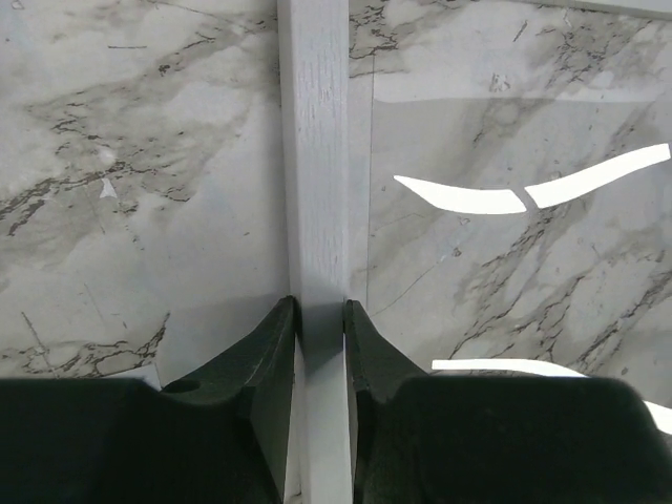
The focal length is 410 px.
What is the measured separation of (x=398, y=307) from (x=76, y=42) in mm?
138

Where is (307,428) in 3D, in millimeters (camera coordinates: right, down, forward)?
(-13, 67, 159)

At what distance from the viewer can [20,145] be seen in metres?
0.110

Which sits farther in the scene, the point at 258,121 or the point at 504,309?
the point at 504,309

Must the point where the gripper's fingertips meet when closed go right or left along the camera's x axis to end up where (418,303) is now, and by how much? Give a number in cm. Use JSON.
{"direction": "right", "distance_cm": 4.0}

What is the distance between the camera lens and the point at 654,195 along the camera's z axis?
0.707ft

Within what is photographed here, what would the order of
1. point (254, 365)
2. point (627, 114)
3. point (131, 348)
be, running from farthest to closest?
point (627, 114) → point (131, 348) → point (254, 365)

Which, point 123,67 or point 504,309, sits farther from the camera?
point 504,309

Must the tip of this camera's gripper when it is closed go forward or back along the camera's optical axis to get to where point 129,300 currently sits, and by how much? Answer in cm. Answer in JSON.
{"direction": "back", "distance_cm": 1.8}

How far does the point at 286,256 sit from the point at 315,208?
0.021 m

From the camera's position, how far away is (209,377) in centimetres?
7.9

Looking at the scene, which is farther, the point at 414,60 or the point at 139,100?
the point at 414,60

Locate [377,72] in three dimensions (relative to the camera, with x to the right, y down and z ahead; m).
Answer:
(0.013, -0.064, 0.142)

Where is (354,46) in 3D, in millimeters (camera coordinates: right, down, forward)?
(5, -70, 136)

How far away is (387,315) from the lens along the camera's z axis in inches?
6.73

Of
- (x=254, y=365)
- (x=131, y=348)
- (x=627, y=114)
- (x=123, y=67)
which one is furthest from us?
(x=627, y=114)

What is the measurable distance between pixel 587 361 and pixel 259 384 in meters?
0.225

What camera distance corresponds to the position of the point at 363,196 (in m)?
0.152

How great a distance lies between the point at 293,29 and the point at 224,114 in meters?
0.033

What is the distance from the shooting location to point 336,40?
129mm

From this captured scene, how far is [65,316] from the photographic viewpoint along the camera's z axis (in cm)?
12.5

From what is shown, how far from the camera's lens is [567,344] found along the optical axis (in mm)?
221

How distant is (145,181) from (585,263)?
8.06 inches

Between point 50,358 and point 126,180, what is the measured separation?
0.200 feet

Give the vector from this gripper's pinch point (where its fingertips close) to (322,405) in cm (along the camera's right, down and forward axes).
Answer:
(0.0, 3.9, 1.0)

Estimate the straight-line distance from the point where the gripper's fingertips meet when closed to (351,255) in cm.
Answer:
2.4

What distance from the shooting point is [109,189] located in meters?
0.121
